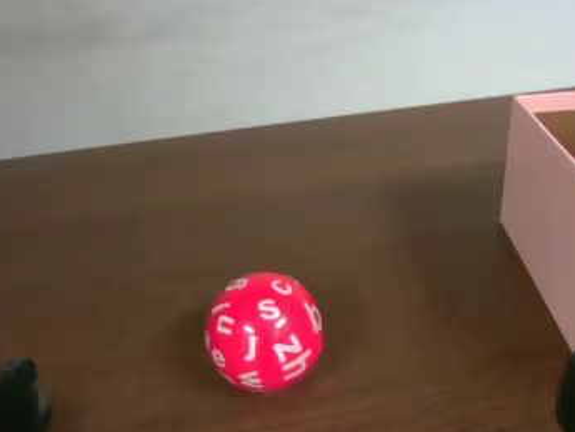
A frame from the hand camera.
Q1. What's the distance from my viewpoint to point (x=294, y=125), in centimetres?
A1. Approximately 62.2 centimetres.

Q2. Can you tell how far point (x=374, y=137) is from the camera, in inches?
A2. Approximately 22.4 inches.

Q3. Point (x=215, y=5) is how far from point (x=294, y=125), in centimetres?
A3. Approximately 15.6 centimetres.

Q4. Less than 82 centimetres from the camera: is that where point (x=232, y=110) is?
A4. Yes.

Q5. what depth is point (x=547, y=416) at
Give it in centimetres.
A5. Approximately 27.4 centimetres.

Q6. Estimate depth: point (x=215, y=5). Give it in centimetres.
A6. Approximately 55.7 centimetres.

